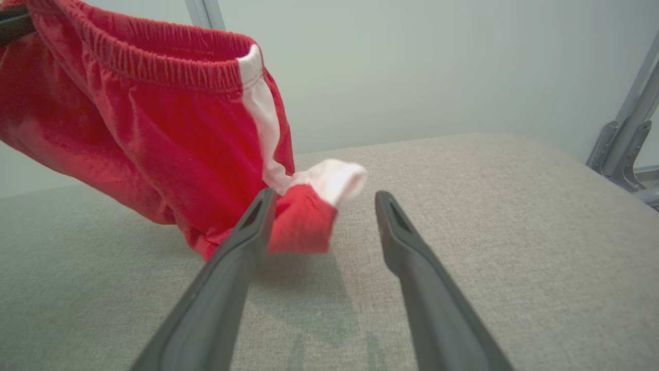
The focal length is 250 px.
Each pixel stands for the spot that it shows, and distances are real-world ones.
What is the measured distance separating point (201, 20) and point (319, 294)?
1.976 feet

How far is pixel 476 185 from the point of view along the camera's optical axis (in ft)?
0.895

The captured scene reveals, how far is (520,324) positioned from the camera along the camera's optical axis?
156 mm

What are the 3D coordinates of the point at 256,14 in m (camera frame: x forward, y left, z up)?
(0.516, 0.147, 0.348)

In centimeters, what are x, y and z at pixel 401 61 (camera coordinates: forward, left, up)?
(57.1, -17.2, 27.6)

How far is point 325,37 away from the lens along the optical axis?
541mm

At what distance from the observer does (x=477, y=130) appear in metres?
0.668

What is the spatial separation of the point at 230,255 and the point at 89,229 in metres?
0.329

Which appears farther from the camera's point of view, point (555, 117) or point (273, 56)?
point (555, 117)

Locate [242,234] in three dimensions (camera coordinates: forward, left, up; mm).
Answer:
(81, 27, -17)

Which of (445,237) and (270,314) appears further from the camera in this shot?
(445,237)

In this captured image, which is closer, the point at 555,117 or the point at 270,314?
the point at 270,314

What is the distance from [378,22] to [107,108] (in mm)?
549

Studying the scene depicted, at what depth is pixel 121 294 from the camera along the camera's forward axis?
203 mm

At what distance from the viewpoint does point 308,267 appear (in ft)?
0.674

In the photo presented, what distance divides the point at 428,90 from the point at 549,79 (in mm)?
299

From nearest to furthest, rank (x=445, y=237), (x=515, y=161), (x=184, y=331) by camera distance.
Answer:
(x=184, y=331) → (x=445, y=237) → (x=515, y=161)

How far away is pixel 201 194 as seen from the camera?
0.159 metres

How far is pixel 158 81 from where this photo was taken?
0.391ft

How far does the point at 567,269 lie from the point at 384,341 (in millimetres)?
151

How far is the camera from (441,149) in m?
0.358

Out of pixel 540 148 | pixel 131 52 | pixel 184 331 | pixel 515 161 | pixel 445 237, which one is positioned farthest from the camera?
pixel 540 148

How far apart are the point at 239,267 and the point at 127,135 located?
0.109 meters
